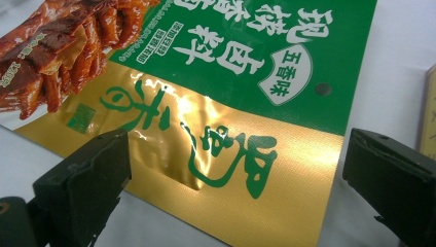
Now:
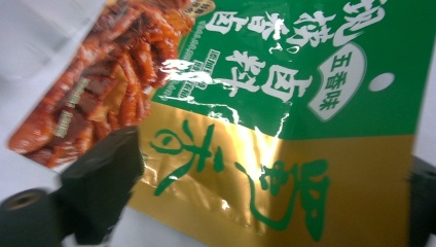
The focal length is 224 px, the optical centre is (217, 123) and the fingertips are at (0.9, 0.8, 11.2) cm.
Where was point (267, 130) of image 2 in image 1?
[216, 97]
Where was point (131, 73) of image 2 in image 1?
[92, 33]
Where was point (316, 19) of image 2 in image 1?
[274, 11]
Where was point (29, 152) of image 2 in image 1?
out of view
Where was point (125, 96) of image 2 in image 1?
[83, 53]
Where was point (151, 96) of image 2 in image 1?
[109, 56]
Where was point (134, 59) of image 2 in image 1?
[98, 21]
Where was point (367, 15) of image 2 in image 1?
[316, 27]
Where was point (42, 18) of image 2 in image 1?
out of view
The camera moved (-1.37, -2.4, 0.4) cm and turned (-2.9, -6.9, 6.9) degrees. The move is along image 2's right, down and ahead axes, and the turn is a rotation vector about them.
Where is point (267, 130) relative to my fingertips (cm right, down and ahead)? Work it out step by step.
In image 1: (216, 97)
Lens distortion: small
Corrected for the turn = (216, 97) rotated by (2.9, 6.9, -6.9) degrees = (239, 84)
Disparity in y = 84 − 130 = -46 px
Pixels from centre = 84 − 123 = -39 px
Depth = (focal length × move down − pixels from centre × move ahead) / disparity = (224 × (-2.4) − (-39) × 0.4) / (-46) = (-537.6 − (-15.6)) / (-46) = -522 / (-46) = 11.3 cm
Right of the camera = (x − centre x) × depth / focal length = (267 − 217) × 11.3 / 224 = 2.5 cm
Down from the camera = (y − centre y) × depth / focal length = (130 − 123) × 11.3 / 224 = 0.4 cm
From the fingertips = (right, down, depth) − fingertips = (2.5, 0.4, 11.3) − (0.9, 0.8, 11.2) = (1.6, -0.4, 0.1) cm
Between the fingers? yes
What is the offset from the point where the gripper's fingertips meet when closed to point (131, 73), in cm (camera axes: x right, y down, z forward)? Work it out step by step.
In image 1: (92, 33)
Lens distortion: small
Corrected for the turn = (92, 33) rotated by (2.9, 6.9, -6.9) degrees = (113, 39)
Disparity in y = 39 − 73 = -34 px
Pixels from centre = 39 − 123 = -84 px
Depth = (focal length × move down − pixels from centre × move ahead) / disparity = (224 × (-2.4) − (-84) × 0.4) / (-34) = (-537.6 − (-33.6)) / (-34) = -504 / (-34) = 14.8 cm
Right of the camera = (x − centre x) × depth / focal length = (131 − 217) × 14.8 / 224 = -5.7 cm
Down from the camera = (y − centre y) × depth / focal length = (73 − 123) × 14.8 / 224 = -3.3 cm
From the fingertips = (right, down, depth) − fingertips = (-5.7, -3.3, 14.8) − (0.9, 0.8, 11.2) = (-6.6, -4.1, 3.6) cm
Between the fingers? no
